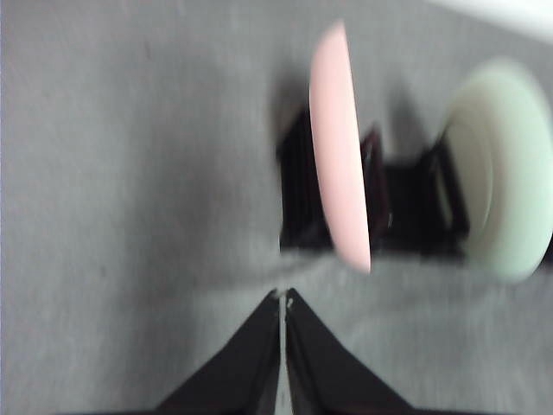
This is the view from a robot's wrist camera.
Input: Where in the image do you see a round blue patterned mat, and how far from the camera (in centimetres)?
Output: not in this picture
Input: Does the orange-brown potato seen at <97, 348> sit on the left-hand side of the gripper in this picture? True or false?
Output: orange-brown potato not visible
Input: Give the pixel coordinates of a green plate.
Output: <505, 169>
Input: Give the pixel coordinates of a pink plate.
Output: <338, 146>
